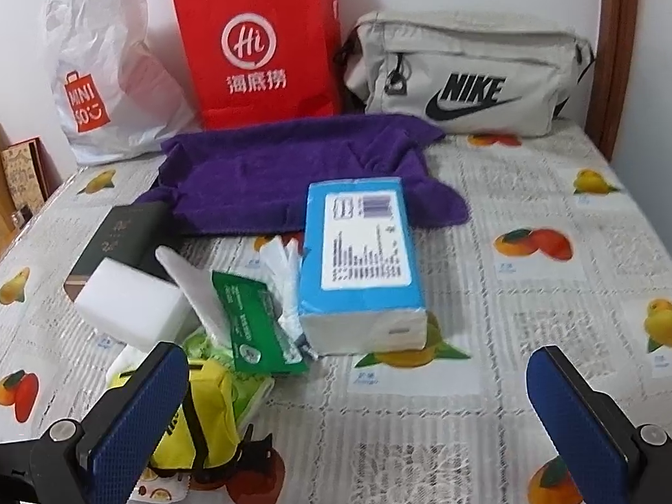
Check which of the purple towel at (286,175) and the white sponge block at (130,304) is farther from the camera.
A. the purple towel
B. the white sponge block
A
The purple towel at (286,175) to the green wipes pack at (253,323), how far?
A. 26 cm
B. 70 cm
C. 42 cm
A
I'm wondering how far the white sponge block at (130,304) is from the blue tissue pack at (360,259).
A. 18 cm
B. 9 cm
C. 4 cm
A
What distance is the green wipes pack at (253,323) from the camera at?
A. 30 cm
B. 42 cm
A
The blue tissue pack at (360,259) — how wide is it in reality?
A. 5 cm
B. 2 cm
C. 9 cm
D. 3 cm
C
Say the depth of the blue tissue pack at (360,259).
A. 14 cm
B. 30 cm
B
